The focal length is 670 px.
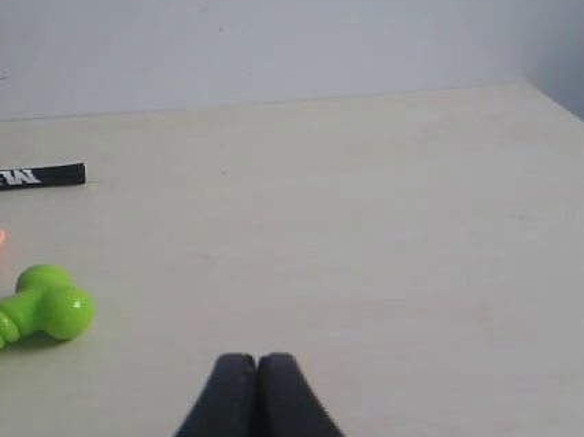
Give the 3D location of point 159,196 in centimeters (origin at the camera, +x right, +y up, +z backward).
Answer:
(-10.7, 1.8, -54.0)

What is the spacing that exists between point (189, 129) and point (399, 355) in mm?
348

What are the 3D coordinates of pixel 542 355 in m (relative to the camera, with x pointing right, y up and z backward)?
(0.141, -0.077, -0.394)

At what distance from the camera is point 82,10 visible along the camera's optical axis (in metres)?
0.621

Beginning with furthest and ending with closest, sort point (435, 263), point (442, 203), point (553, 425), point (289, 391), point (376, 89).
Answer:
point (376, 89)
point (442, 203)
point (435, 263)
point (553, 425)
point (289, 391)

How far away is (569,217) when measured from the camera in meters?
0.525

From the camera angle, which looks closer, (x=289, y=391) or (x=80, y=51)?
(x=289, y=391)

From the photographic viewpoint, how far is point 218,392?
0.325 ft

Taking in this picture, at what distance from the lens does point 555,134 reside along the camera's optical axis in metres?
0.650

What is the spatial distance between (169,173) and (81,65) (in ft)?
0.545

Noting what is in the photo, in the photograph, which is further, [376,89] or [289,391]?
[376,89]

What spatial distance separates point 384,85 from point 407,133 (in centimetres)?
10.1

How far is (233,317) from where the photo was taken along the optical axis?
41.5cm

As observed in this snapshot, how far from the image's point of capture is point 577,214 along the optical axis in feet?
1.735

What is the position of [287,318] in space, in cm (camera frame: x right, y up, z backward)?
(-0.3, -6.2, -41.6)

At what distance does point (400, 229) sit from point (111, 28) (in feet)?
1.118

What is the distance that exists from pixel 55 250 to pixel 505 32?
51.3cm

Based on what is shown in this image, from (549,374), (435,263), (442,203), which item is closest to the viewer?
(549,374)

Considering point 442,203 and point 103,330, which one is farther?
point 442,203

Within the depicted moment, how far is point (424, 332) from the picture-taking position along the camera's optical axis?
408mm

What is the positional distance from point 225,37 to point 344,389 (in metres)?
0.413

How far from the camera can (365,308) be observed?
0.426 metres

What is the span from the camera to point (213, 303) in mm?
427
